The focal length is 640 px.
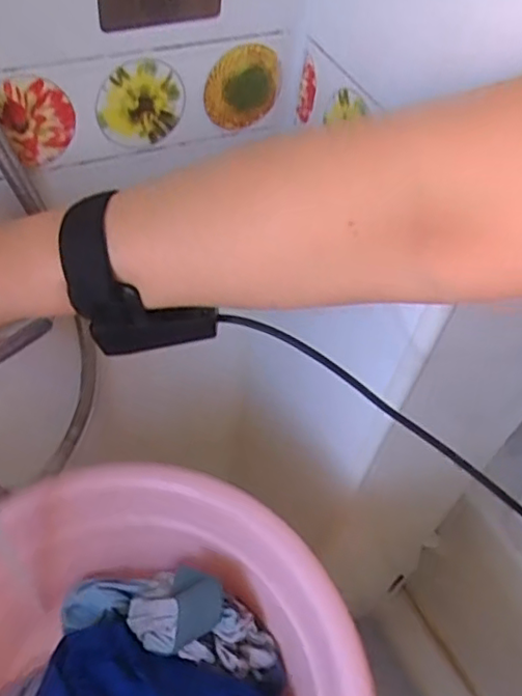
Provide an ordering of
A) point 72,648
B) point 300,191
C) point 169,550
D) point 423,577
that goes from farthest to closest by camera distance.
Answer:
point 423,577 → point 169,550 → point 72,648 → point 300,191

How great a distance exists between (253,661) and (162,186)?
15.00 inches

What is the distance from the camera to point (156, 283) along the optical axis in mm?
285

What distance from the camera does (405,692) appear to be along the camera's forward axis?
1.074 m

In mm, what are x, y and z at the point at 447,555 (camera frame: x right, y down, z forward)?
(295, 328, 1027)

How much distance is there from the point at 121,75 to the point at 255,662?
43.1 cm

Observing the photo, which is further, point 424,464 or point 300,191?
point 424,464

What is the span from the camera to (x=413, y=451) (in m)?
0.856

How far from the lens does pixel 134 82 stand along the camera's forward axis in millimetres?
398

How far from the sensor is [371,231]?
0.242 m

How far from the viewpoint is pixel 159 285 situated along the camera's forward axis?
28.5cm

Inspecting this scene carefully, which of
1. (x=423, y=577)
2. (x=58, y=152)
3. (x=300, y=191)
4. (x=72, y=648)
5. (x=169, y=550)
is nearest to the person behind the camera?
(x=300, y=191)

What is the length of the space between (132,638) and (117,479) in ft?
0.384

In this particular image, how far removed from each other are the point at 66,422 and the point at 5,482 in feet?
0.261

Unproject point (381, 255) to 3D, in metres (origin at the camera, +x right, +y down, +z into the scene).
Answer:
(0.046, -0.035, 0.248)

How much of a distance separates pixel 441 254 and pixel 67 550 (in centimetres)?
42.3

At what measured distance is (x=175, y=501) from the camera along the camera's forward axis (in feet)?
1.621

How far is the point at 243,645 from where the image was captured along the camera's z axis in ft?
1.628

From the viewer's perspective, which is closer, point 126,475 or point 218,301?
point 218,301

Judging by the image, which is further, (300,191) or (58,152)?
(58,152)

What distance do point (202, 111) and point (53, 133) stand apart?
0.338ft

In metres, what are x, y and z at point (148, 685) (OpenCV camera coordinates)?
(-0.080, 0.239, 0.451)

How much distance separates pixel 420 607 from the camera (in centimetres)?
110.9
